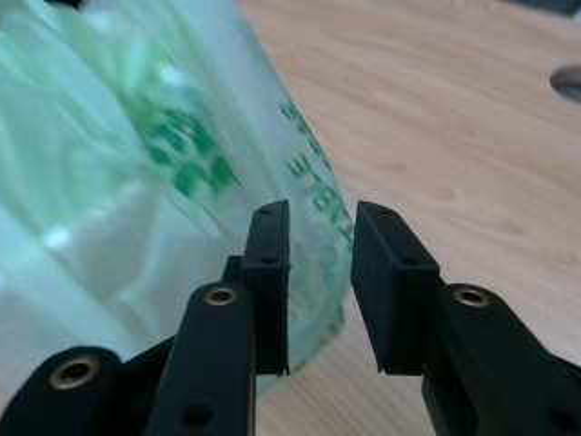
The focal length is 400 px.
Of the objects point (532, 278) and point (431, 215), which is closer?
point (532, 278)

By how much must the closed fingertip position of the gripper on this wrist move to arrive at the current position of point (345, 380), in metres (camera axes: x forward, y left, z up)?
(0.115, -0.025, -0.087)

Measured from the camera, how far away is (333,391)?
0.738ft

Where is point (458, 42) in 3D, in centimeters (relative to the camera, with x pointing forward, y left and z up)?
(38.3, -16.3, 17.0)

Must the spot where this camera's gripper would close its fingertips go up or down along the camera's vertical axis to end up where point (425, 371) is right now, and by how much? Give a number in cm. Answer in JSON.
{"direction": "down", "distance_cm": 2.4}

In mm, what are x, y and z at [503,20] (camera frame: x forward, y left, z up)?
(394, -212, 196)

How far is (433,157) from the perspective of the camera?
1.011ft

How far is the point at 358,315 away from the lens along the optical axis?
24.7 centimetres

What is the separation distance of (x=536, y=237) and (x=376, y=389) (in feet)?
0.48

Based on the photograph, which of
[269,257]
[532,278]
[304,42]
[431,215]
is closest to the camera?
[269,257]

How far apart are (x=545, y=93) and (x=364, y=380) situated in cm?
28.2

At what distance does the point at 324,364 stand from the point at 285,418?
3.7cm

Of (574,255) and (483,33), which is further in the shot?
(483,33)

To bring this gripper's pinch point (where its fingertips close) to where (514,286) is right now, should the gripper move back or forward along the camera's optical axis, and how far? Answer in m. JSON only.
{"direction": "forward", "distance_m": 0.133}

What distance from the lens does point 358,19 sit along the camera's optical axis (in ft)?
1.40

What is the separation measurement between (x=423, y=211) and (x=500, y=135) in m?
0.10

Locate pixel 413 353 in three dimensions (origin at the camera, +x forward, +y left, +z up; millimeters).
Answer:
(78, -24, -27)

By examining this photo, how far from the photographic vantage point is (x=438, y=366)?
73 millimetres

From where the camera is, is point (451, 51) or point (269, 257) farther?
point (451, 51)

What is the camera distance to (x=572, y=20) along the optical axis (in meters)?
0.38

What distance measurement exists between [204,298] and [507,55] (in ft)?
1.31

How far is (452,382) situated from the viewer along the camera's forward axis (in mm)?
69

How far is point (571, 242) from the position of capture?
25.6cm

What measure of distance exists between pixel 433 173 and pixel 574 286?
0.12 m

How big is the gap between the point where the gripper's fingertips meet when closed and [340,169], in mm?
207

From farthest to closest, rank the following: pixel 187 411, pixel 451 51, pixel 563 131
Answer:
pixel 451 51, pixel 563 131, pixel 187 411

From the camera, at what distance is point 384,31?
40.8cm
